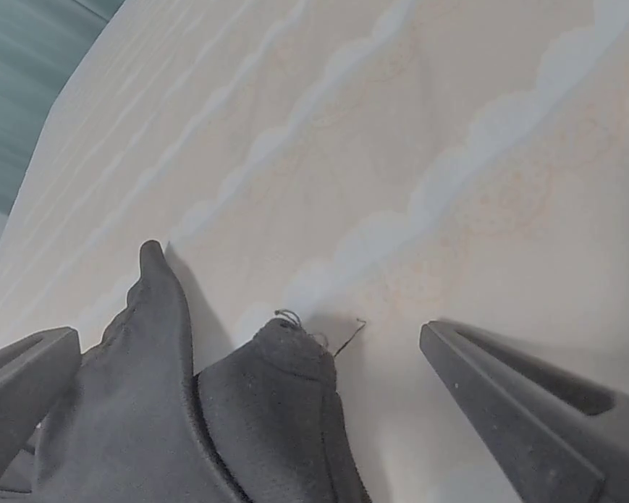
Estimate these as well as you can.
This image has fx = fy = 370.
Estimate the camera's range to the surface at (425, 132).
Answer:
12.2 cm
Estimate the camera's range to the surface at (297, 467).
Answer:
10.1 cm
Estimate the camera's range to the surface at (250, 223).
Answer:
16.5 cm
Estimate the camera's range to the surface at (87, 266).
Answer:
27.8 cm
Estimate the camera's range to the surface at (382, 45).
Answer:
14.4 cm
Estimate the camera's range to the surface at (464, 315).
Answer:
10.1 cm
